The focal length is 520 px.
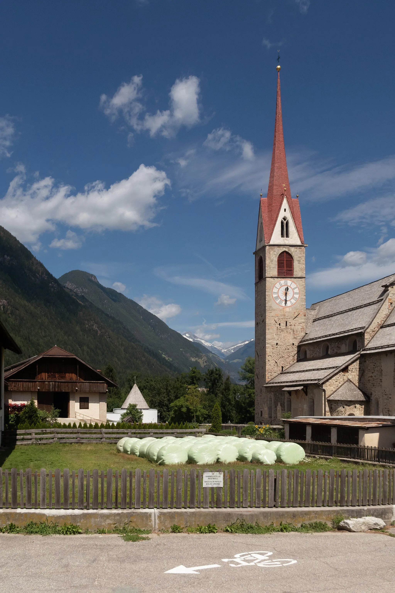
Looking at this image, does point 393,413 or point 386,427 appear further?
point 393,413

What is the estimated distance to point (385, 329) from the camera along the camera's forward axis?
40469mm

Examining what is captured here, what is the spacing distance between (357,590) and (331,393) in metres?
32.5

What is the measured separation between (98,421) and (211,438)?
25.4m

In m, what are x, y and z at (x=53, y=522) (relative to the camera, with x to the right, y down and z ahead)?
(-3.27, 5.11, 11.87)

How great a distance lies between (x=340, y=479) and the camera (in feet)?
44.8

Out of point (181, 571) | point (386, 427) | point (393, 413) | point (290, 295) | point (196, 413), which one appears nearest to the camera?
point (181, 571)

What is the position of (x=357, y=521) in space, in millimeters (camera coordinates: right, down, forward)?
(3941, 5529, 12859)

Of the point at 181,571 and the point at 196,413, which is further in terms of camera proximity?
the point at 196,413

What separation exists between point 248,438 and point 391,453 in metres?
8.57

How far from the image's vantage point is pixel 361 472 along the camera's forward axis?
14297 millimetres

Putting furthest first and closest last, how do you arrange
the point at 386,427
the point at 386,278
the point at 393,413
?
the point at 386,278
the point at 393,413
the point at 386,427

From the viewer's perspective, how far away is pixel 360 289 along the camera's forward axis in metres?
49.0

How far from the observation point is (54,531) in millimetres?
11648

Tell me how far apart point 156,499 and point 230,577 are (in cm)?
384

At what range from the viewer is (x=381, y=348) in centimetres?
3806

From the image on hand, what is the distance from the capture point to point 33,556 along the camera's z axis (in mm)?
10062

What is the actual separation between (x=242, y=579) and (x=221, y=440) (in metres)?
15.6

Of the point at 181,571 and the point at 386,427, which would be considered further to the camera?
the point at 386,427

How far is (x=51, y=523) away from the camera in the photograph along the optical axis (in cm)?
1185

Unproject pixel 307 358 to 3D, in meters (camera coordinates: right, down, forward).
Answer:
(10.78, 6.07, 51.34)

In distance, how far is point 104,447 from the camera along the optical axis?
33.6 m

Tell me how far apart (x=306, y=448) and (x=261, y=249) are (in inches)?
1214
